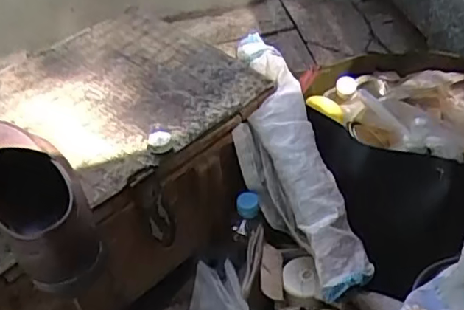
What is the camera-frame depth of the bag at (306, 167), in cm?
77.9
